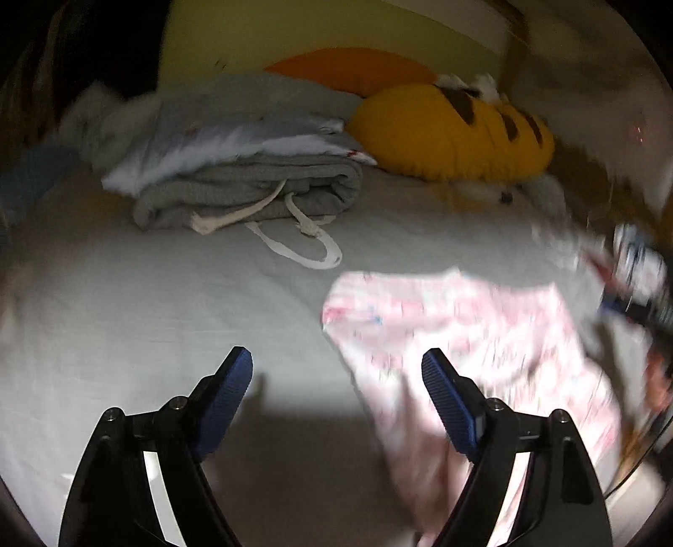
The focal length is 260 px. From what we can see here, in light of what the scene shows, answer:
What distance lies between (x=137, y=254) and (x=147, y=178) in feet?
0.273

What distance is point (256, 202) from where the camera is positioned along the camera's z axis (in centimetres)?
28.8

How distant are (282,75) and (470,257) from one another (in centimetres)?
71.1

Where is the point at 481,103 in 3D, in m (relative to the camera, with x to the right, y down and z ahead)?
(0.328, -0.396, 0.407)

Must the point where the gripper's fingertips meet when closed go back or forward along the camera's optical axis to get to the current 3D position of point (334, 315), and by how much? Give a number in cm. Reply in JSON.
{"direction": "forward", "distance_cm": 5.4}

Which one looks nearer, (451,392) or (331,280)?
(451,392)

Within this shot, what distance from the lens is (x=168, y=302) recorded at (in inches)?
7.08

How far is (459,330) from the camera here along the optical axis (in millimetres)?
195

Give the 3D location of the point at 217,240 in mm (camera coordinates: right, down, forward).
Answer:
(-124, -42, 250)

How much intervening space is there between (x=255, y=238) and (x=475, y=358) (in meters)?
0.240

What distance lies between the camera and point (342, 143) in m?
0.285

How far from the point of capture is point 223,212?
27.0 centimetres

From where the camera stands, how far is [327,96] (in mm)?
578

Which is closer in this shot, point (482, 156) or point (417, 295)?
point (417, 295)

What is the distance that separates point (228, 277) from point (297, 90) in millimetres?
606

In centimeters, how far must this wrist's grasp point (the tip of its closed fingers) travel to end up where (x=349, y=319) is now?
5.0

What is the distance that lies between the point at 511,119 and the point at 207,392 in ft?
2.500

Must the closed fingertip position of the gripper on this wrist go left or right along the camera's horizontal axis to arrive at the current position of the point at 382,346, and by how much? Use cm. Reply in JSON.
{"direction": "right", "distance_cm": 3.2}

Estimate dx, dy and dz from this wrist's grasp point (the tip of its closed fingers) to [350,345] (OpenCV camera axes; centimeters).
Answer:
(1.0, 0.7, 3.2)

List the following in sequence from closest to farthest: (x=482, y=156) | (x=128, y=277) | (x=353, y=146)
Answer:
(x=128, y=277) < (x=353, y=146) < (x=482, y=156)

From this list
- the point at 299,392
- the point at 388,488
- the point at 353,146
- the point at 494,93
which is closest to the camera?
the point at 388,488

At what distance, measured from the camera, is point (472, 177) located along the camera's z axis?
1.561 ft

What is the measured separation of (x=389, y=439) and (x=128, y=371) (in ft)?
0.593

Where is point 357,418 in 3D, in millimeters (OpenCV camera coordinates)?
(14, 86, 144)

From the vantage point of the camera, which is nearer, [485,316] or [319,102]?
[485,316]

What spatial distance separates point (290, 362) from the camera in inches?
6.55

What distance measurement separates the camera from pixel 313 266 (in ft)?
0.802
